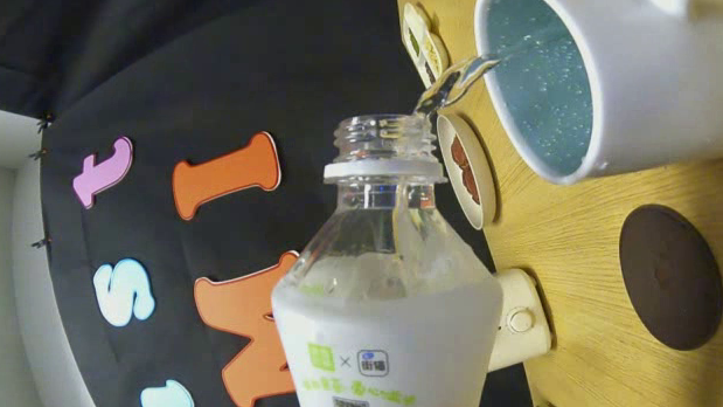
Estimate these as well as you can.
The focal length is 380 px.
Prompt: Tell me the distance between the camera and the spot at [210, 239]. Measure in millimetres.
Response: It's about 825 millimetres away.

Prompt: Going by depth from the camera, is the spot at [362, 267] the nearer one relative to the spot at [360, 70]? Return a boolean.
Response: true

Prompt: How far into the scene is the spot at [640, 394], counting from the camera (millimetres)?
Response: Estimated at 229 millimetres.

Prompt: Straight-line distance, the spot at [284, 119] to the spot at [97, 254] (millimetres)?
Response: It's about 683 millimetres.

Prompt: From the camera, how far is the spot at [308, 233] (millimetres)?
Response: Roughly 786 millimetres.

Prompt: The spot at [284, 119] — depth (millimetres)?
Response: About 839 millimetres.

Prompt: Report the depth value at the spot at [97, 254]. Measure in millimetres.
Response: Its depth is about 900 millimetres.

